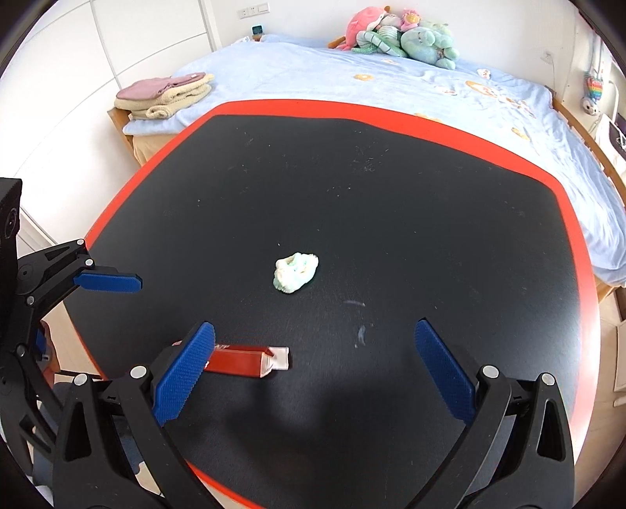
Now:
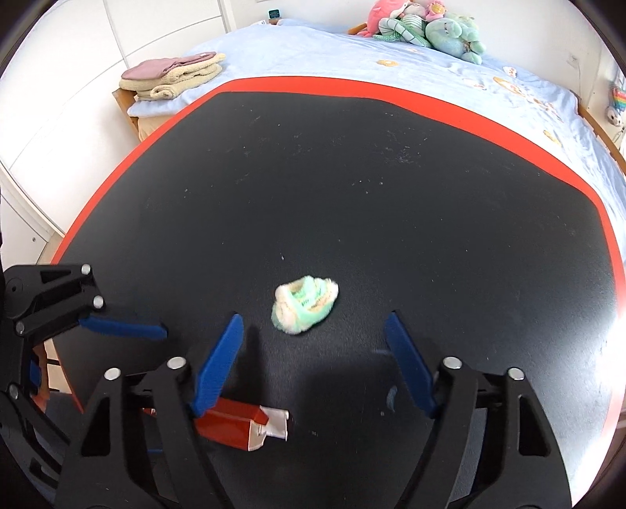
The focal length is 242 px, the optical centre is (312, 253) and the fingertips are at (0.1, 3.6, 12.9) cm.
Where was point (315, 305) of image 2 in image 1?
[303, 271]
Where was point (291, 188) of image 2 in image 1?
[282, 195]
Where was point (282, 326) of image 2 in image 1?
[281, 285]
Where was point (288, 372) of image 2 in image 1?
[286, 319]
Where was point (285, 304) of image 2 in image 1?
[283, 270]
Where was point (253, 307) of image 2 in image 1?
[258, 278]
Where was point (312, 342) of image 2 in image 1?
[303, 297]
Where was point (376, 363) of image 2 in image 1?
[351, 311]
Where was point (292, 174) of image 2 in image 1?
[282, 184]
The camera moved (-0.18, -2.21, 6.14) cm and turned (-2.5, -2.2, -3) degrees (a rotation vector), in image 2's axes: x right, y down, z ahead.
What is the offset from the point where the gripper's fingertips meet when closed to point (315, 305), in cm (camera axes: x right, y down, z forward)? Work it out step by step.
Match in image 1: (303, 271)
Lens distortion: small
Without the rotation = (303, 271) rotated by (2.5, 2.2, 3) degrees = (312, 260)
Shift in y = 260 − 305 = -45 px
Pixels from centre = 260 − 253 = 7 px
Depth = (focal length × move down − pixels from centre × move ahead) ÷ shift = (242 × (-2.21) − 7 × 6.14) ÷ (-45) = (-534.82 − 42.98) ÷ (-45) = -577.8 ÷ (-45) = 12.8 cm
Right of the camera = (x − centre x) × depth ÷ focal length = (315 − 312) × 12.8 ÷ 242 = 0.2 cm
Down from the camera = (y − centre y) × depth ÷ focal length = (305 − 253) × 12.8 ÷ 242 = 2.8 cm
From the fingertips = (right, down, depth) − fingertips = (0.2, 2.8, 12.8) − (0.1, 3.6, 12.9) = (0.1, -0.8, -0.1) cm
Between the fingers? yes
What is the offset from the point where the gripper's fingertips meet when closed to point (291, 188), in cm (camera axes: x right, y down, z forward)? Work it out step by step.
Match in image 1: (282, 195)
Lens distortion: small
Without the rotation = (282, 195) rotated by (2.5, 2.2, 3) degrees = (294, 183)
Shift in y = 183 − 188 = -5 px, too small to triangulate
Depth ≈ 18.4 cm
Right of the camera ≈ -1.6 cm
Down from the camera ≈ -5.1 cm
From the fingertips = (right, down, depth) − fingertips = (-1.6, -5.1, 18.4) − (0.1, 3.6, 12.9) = (-1.7, -8.7, 5.5) cm
Between the fingers? no
